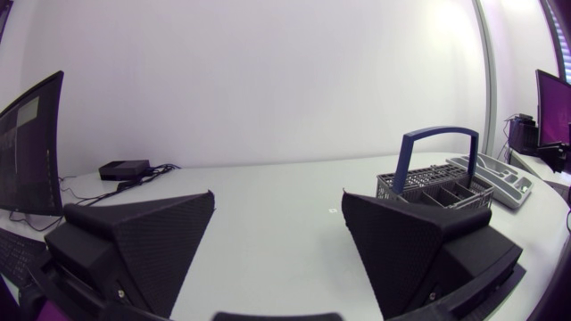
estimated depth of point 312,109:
775 millimeters.
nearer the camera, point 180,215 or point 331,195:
Point 180,215.
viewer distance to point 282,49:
714 millimeters.
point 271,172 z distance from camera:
719 millimeters.
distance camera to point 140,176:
663 millimeters.
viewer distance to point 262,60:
720 millimeters.
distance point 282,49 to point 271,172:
466 millimeters.
